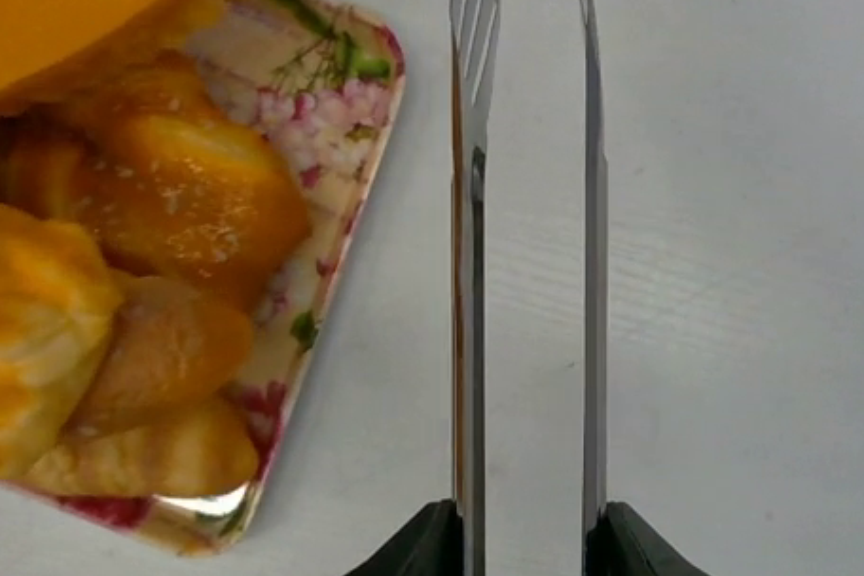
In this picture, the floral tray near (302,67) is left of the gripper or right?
left

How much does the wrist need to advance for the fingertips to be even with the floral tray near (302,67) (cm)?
18.8 cm

